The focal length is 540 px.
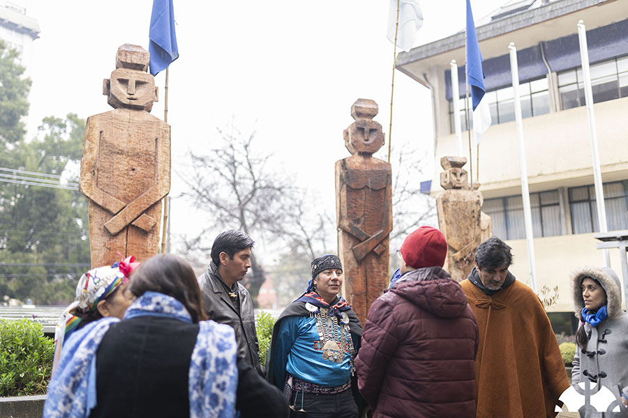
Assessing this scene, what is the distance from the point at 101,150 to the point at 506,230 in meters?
13.2

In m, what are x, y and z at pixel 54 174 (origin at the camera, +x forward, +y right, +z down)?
(22.31, -10.72, -1.43)

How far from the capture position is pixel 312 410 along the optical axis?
3.16m

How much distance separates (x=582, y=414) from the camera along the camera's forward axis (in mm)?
3551

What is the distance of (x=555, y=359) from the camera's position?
10.8 feet

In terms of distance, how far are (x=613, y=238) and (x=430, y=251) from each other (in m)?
4.59

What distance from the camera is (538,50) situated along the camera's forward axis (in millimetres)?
14492

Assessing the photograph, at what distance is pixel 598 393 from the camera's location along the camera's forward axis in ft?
11.3

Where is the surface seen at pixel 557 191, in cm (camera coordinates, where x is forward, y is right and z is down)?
(1447, 652, -46)

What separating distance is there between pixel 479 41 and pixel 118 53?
12153 millimetres

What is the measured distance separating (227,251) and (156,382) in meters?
1.54

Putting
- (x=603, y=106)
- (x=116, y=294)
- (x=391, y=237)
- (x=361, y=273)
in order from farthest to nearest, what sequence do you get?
(x=391, y=237) > (x=603, y=106) > (x=361, y=273) > (x=116, y=294)

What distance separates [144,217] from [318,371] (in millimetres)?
1766

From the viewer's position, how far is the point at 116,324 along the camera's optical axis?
1810 millimetres

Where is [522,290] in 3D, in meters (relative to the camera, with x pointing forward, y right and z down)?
(3.31, 1.28, 0.50)

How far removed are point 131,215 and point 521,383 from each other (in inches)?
113

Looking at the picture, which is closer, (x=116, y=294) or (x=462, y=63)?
(x=116, y=294)

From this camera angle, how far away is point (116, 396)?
5.64 feet

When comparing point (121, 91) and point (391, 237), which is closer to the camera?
point (121, 91)

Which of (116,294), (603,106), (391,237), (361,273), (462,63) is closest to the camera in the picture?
(116,294)

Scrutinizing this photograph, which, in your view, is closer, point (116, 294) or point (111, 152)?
point (116, 294)

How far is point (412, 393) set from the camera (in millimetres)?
2504

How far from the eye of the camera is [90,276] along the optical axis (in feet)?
7.22
